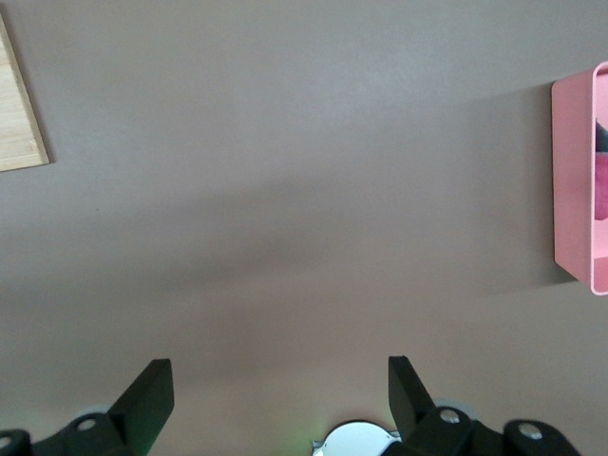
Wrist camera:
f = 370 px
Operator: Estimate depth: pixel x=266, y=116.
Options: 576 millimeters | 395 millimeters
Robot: 576 millimeters
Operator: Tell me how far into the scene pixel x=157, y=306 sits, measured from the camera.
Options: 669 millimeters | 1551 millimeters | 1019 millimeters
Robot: 669 millimeters
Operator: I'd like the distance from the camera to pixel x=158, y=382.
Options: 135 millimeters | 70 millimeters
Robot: 135 millimeters
